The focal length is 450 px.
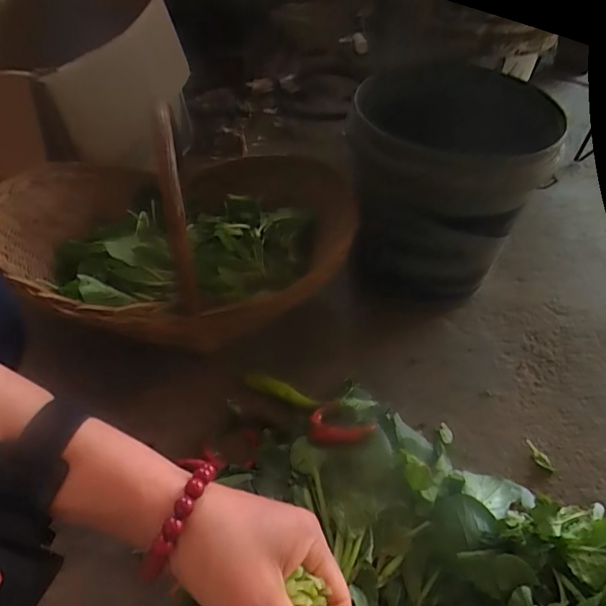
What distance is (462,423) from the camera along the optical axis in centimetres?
56.8

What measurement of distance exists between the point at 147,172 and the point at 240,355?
32.0 centimetres

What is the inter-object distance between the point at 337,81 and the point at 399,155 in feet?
2.390

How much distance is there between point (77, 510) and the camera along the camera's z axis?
8.63 inches

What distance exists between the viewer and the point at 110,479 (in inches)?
8.71

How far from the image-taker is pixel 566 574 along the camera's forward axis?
0.384 metres

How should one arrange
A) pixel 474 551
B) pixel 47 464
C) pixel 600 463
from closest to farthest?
pixel 47 464 → pixel 474 551 → pixel 600 463

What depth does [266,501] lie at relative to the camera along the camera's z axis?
0.810 ft

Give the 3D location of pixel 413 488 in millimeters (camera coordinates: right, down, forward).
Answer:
(111, 186, 452)

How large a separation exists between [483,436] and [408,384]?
10.9 cm

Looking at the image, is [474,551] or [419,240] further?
[419,240]

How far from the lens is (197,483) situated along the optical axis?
0.227 metres

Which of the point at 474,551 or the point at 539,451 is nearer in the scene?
the point at 474,551

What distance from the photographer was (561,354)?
2.094 ft

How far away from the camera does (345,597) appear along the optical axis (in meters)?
0.238

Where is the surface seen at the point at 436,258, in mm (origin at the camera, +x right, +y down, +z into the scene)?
(178, -60, 604)

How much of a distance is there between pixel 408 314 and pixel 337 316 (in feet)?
0.350

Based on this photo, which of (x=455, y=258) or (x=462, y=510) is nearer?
(x=462, y=510)

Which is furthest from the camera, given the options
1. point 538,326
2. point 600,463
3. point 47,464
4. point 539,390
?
point 538,326

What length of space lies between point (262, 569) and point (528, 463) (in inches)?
17.10

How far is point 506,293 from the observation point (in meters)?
0.710

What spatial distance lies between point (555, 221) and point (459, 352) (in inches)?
15.11

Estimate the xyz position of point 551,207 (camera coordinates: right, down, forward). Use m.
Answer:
(0.470, -0.180, 0.856)
